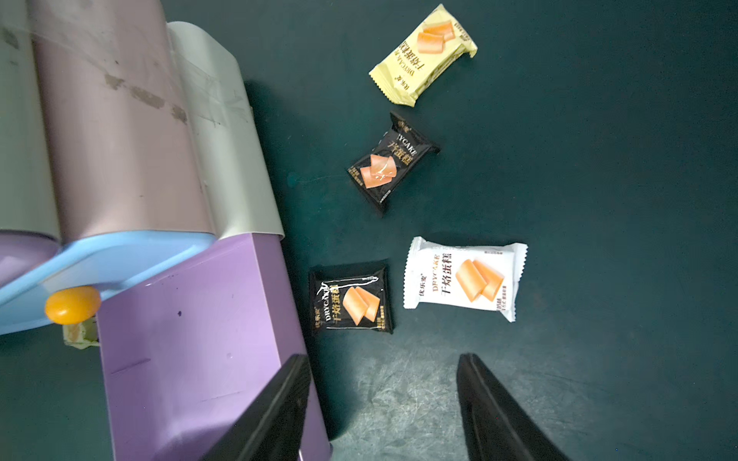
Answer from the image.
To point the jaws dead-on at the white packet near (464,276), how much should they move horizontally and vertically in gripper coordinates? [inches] It's 2.6 inches right and 1.3 inches down in the gripper's frame.
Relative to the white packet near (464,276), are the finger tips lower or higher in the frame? The finger tips are lower in the frame.
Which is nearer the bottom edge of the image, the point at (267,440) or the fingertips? The point at (267,440) is nearer the bottom of the image than the fingertips.
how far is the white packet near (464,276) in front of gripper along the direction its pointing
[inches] Approx. 4.1 inches.
